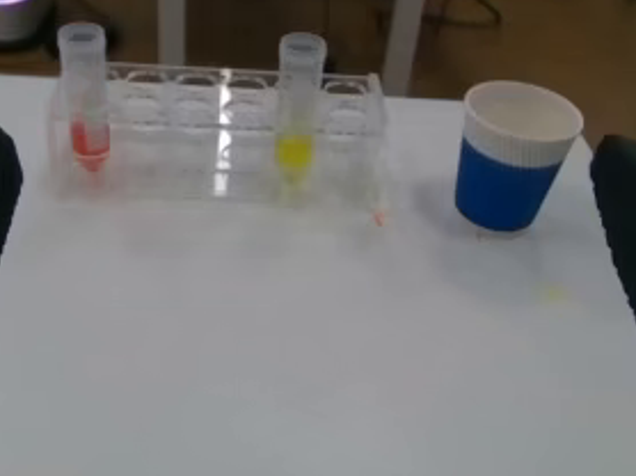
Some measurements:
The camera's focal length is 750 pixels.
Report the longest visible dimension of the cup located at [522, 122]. about 0.103m
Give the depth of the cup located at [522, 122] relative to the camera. about 0.525m
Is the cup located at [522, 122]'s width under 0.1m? yes
